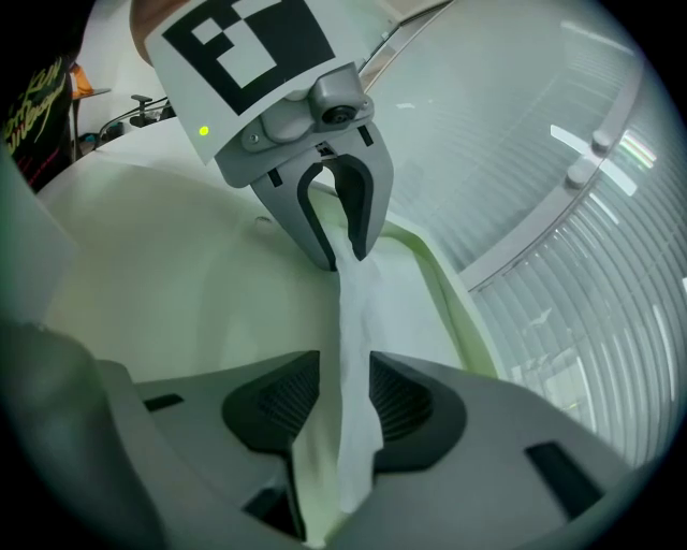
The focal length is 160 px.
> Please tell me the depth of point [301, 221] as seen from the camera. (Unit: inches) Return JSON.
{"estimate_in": 4.5}
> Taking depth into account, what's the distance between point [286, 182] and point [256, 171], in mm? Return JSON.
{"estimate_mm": 20}
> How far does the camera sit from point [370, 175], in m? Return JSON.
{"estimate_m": 0.107}
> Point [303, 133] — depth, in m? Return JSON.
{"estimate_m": 0.074}
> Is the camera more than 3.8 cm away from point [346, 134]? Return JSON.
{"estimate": true}
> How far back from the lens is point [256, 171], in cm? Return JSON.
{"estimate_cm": 8.2}
